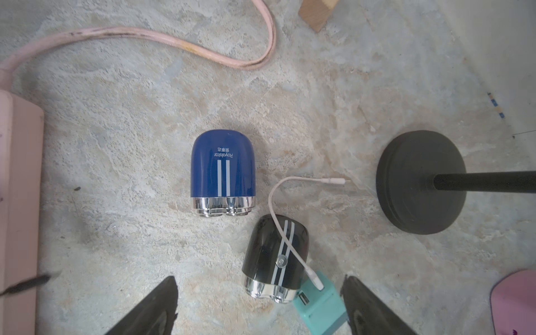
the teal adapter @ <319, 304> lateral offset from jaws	Right 5.2 cm
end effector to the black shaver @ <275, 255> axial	5.5 cm
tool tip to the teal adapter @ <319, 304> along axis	3.9 cm
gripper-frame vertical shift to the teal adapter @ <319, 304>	Down 7.9 cm
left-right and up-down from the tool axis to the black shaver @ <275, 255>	Right 1.3 cm, then down 4.0 cm
